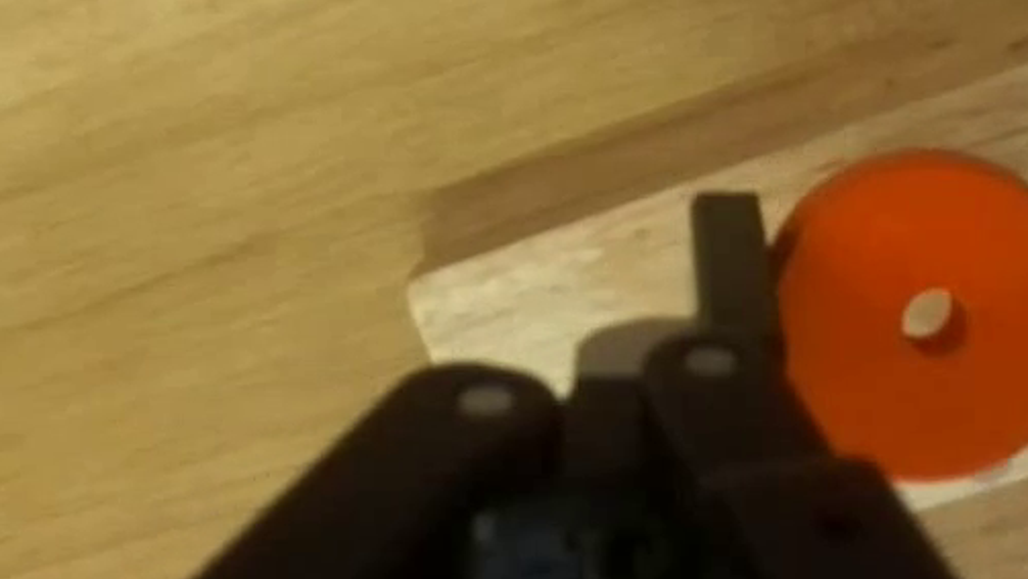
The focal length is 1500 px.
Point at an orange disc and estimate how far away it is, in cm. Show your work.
Location: (935, 295)
Edge pixels: (913, 152), (958, 475)
Apparent span = √((958 − 913)² + (475 − 152)²) = 326 px
Actual span ≈ 3.5 cm
Distance from the camera = focal length × actual span ÷ apparent span = 1500 × 3.5 ÷ 326 = 16.1 cm
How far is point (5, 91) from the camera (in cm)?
21.9
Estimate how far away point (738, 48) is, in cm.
20.6
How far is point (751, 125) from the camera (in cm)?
20.5
